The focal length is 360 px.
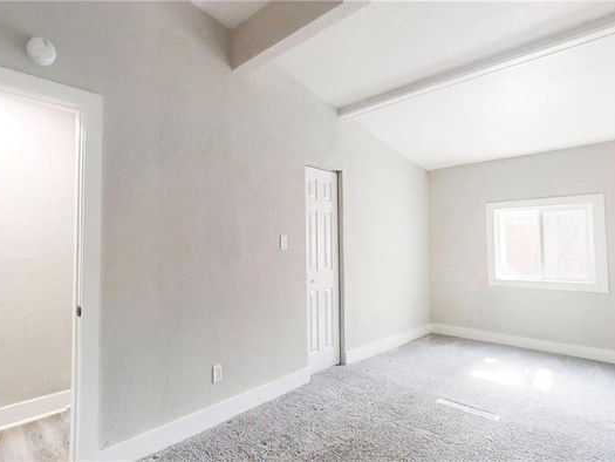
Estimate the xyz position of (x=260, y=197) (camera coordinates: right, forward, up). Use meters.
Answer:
(-0.39, 2.93, 0.28)

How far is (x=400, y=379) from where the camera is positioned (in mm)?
3429

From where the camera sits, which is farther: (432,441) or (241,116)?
(241,116)

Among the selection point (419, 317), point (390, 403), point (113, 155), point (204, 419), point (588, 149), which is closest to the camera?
point (113, 155)

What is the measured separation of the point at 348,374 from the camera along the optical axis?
3534mm

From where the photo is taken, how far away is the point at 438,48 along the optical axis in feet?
9.19

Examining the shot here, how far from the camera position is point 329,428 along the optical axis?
8.15 ft

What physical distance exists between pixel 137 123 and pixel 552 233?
464cm

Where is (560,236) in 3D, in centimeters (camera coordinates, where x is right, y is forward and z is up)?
(296, 442, -6)

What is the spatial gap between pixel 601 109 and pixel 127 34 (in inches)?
157

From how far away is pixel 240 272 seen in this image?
274 cm

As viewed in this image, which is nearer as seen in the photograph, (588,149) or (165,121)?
(165,121)

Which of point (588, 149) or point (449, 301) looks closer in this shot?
point (588, 149)

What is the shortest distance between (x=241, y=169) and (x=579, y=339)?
413 cm

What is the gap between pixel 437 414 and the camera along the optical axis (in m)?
2.73

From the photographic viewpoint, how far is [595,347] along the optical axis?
160 inches

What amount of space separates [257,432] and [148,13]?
284 centimetres

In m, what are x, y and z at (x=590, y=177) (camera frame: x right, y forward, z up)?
(3.08, 4.12, 0.58)

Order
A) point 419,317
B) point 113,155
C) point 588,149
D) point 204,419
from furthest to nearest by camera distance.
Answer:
point 419,317
point 588,149
point 204,419
point 113,155

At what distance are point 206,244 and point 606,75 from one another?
3.34 m

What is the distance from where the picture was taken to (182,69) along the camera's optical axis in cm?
241

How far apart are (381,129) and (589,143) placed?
2.22m

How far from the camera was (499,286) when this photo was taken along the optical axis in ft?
15.5
